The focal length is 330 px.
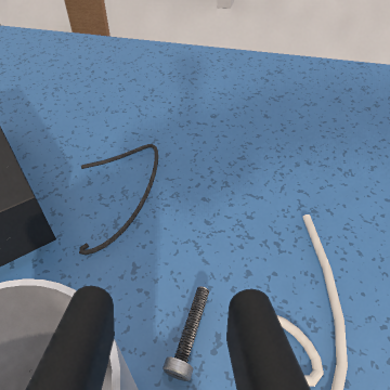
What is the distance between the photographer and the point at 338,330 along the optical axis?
0.788 ft

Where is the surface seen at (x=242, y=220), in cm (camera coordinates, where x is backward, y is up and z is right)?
(-31.1, -2.3, 4.3)

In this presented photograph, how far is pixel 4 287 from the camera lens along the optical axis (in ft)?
0.453

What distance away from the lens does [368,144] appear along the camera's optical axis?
0.386 m

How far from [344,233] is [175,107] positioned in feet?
0.826

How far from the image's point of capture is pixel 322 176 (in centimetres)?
35.2

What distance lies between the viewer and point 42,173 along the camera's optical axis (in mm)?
348

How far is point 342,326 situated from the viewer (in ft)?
0.792

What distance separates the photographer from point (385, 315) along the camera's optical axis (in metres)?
0.254

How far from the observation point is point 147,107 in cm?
43.3

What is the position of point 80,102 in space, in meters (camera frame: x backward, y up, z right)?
(-0.440, 0.125, -0.155)

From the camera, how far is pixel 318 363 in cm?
22.4

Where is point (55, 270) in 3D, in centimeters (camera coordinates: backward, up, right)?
(-27.1, -6.3, -11.7)
